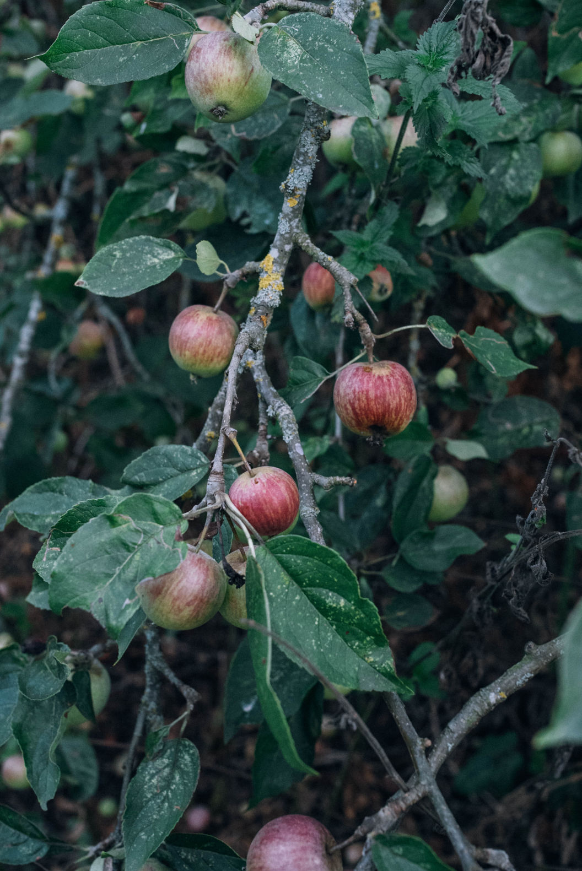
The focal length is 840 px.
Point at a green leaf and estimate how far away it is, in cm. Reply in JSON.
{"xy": [265, 667], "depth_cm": 41.8}
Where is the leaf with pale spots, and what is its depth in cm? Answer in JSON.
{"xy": [327, 614], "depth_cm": 47.4}
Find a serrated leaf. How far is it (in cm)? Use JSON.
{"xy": [319, 63], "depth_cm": 51.2}
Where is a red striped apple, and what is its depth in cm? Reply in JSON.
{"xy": [184, 593], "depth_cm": 47.4}
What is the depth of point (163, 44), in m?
0.55
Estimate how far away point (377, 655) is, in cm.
46.9
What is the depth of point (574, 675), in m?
0.31
